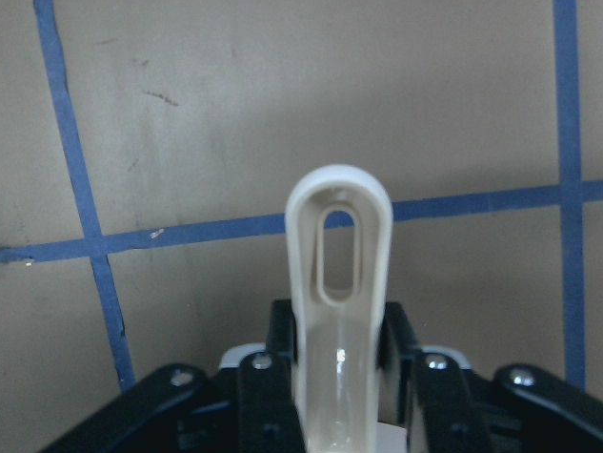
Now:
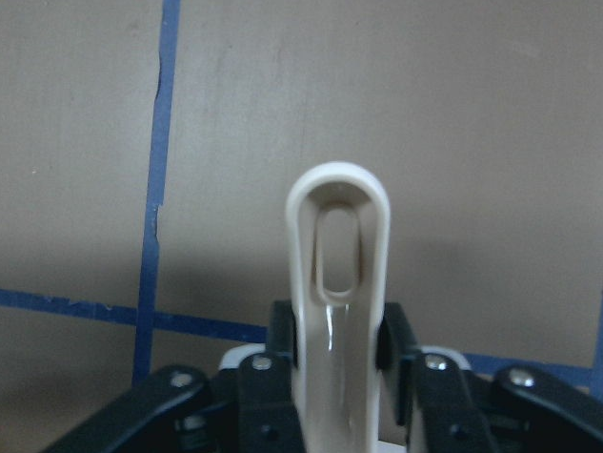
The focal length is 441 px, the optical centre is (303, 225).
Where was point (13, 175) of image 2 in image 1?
out of view
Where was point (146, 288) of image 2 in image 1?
out of view
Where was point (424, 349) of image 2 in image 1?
on the gripper
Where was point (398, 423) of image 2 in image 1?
on the gripper
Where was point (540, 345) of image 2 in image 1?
out of view
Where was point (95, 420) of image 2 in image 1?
on the gripper
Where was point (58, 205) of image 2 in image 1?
out of view
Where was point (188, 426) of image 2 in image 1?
on the gripper
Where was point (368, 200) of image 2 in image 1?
moved
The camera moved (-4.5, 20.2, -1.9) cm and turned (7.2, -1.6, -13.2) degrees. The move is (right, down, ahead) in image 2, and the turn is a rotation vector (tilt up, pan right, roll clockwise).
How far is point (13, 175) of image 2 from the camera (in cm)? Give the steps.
Same point in image 1: out of view, so can't triangulate
Depth: about 26.0 cm
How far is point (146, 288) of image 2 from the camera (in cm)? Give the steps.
Same point in image 1: out of view, so can't triangulate
Depth: about 24.4 cm
